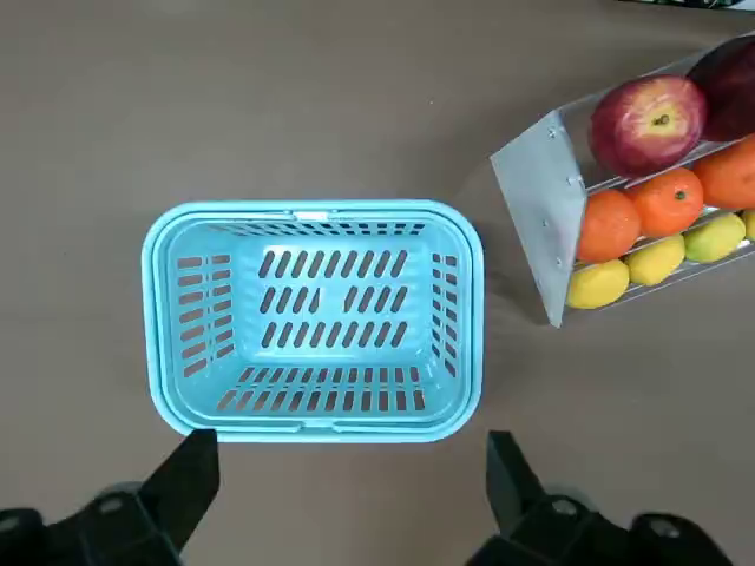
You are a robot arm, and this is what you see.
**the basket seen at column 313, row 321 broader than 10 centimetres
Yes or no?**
yes

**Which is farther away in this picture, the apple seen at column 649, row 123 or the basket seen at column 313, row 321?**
basket

